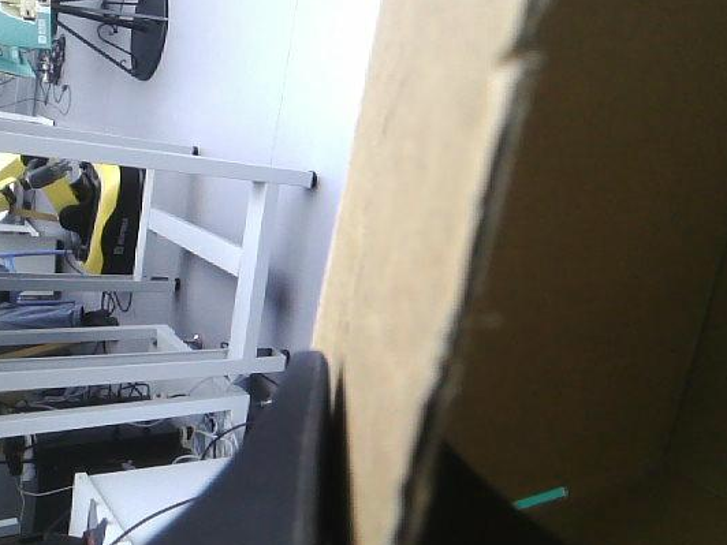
the spot at pixel <2, 343> depth estimate (m):
2.30
range to the spot at pixel <268, 269> (m):
2.12
the spot at pixel <119, 348> ↔ the spot at pixel <316, 280> distance (m):
1.12
the spot at pixel <201, 204> to the spot at pixel <79, 321> dist (m):
1.01
